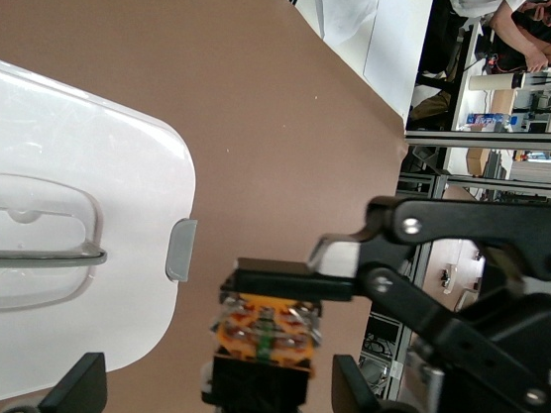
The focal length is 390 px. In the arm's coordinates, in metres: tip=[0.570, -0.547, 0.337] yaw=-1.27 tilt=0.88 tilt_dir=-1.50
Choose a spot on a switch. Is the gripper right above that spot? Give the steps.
Switch: pixel (260, 355)
Going straight down, the gripper lands at: (30, 273)
Error right in the picture: about 0.017 m
Error up in the picture: about 0.005 m, after correcting for the viewing angle (in raw pixels, the point is below the landing spot)
Picture right, in the arm's axes = (cos(yaw), sin(yaw)) = (cos(-1.27), sin(-1.27)) = (0.296, -0.955)
Picture up, in the arm's axes = (-sin(yaw), cos(yaw)) = (0.955, 0.296)
Move = error right * picture right + error up * picture up = 0.017 * (0.296, -0.955) + 0.005 * (0.955, 0.296) = (0.010, -0.015) m
New position = tip + move = (0.570, -0.547) + (0.010, -0.015) = (0.580, -0.562) m
Length of the move = sqrt(0.010^2 + (-0.015)^2) = 0.018 m
Lined up (within 0.02 m)? 0.018 < 0.02, so yes
